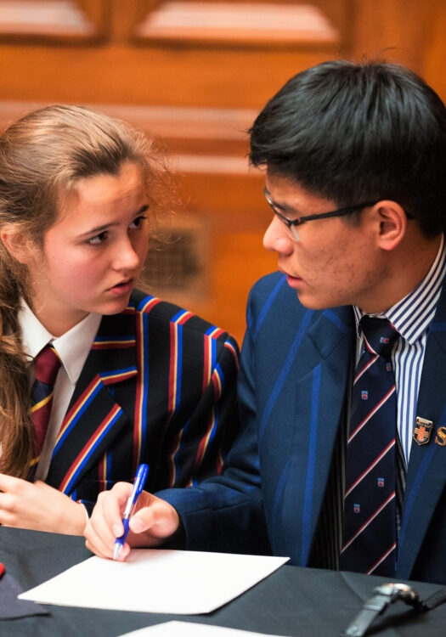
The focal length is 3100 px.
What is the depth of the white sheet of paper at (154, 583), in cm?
323.9
